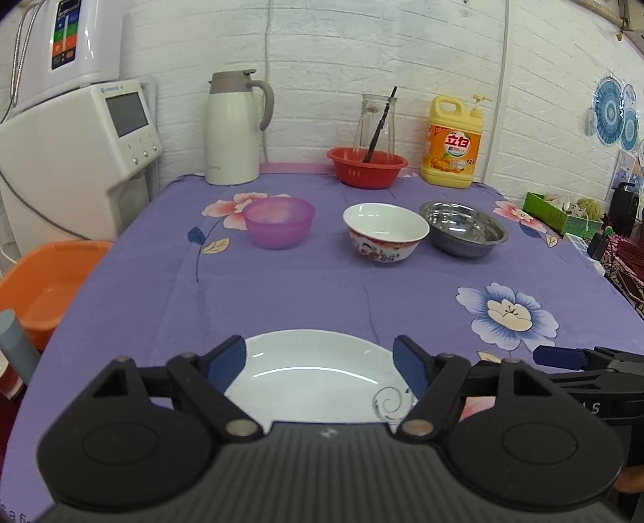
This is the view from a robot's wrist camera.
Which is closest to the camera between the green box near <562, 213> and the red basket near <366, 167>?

red basket

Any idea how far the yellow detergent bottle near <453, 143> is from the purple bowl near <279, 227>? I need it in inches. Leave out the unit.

21.3

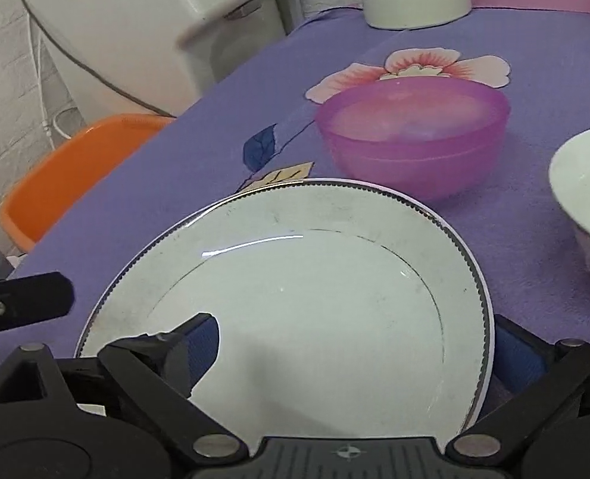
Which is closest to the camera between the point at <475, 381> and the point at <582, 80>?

point at <475, 381>

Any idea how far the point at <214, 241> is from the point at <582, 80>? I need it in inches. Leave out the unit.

11.3

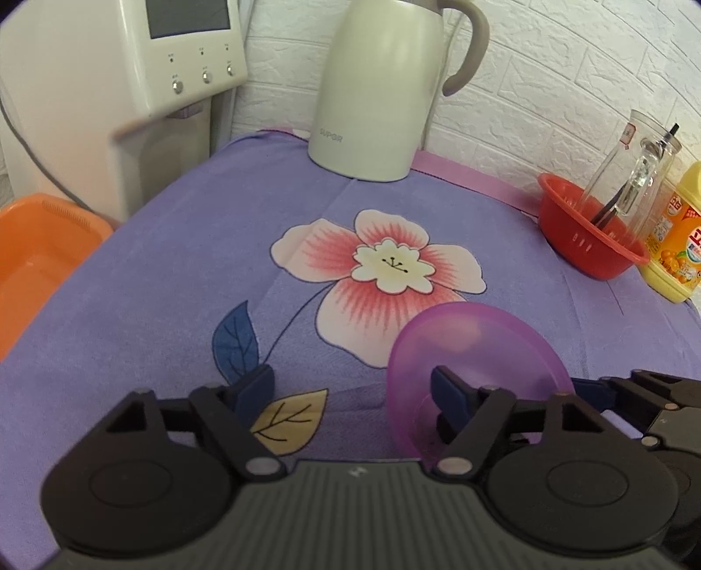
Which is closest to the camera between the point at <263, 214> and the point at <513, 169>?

point at <263, 214>

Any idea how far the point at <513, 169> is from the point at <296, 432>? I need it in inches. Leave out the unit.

18.4

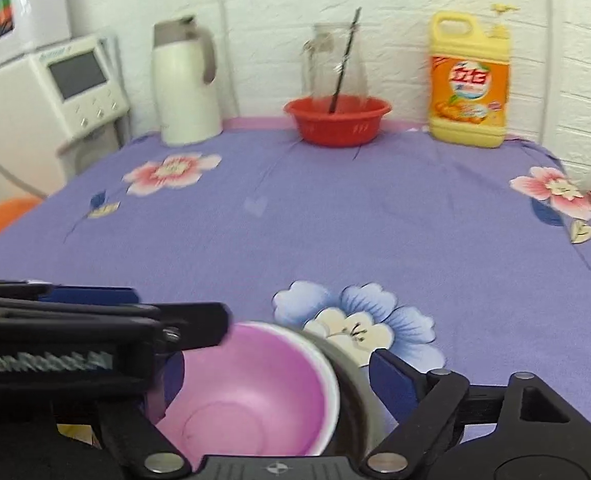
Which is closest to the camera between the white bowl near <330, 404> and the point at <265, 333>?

white bowl near <330, 404>

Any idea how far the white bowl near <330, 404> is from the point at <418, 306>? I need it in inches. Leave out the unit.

6.1

